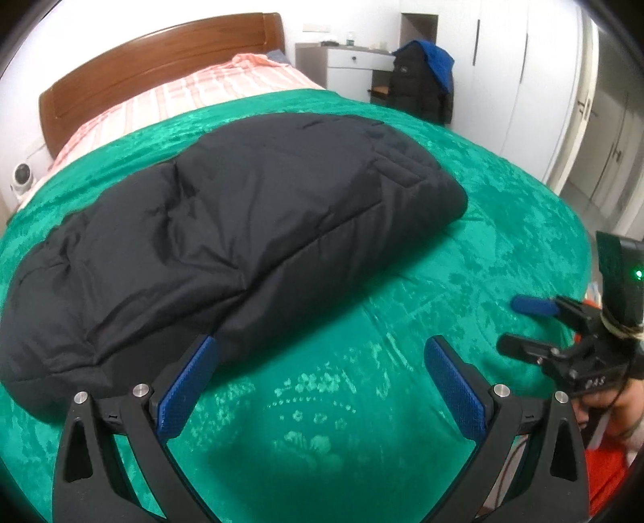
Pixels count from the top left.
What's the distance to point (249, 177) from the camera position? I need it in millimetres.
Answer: 157 millimeters
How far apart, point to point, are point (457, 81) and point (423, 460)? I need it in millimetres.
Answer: 2770 millimeters
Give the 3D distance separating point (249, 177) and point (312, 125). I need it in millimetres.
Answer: 83 millimeters
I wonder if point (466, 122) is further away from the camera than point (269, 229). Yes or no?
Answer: yes
